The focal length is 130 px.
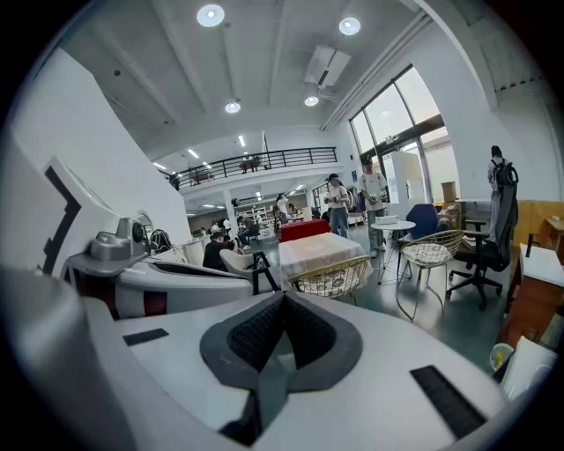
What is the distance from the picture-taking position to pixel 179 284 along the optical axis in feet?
0.199

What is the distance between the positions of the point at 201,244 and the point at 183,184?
375.4 centimetres

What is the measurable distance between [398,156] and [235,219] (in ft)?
18.227

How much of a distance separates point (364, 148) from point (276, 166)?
3.633 m

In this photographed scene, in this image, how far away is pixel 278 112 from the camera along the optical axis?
4.399 meters

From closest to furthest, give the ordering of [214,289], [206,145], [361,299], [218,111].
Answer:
1. [214,289]
2. [361,299]
3. [218,111]
4. [206,145]

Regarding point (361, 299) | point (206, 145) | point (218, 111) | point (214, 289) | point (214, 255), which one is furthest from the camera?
point (206, 145)

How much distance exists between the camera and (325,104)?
14.471 ft

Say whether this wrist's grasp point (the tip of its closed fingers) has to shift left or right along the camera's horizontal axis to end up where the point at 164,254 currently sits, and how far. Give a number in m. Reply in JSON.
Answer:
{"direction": "left", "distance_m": 1.927}

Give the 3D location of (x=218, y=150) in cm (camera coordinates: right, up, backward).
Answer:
(-284.9, 327.5, -500.3)

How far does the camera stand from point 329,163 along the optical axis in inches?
209.48

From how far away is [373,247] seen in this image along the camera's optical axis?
2162 mm

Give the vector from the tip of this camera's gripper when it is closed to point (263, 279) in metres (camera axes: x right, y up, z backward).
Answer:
(-0.152, -0.371, -0.879)

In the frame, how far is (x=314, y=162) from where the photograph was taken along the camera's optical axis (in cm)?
534.4

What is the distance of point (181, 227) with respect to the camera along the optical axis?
2895 mm

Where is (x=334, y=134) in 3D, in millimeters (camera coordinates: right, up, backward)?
(2337, 4260, -5300)

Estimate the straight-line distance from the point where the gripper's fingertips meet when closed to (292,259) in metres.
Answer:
0.864

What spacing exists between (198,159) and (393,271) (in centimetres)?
728.1

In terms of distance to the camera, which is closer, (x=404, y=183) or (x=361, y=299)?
(x=361, y=299)

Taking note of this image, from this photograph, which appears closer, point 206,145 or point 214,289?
point 214,289

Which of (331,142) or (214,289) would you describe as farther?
(331,142)

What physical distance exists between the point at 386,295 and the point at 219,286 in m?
1.680

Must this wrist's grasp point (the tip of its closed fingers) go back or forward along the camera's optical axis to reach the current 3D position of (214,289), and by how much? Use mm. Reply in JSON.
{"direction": "back", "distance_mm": 31}

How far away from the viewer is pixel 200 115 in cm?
357.5

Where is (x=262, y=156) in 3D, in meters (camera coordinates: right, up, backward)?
(-0.936, 2.904, -5.190)

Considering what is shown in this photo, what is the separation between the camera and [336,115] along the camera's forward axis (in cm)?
433.4

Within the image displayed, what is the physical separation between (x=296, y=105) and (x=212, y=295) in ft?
21.140
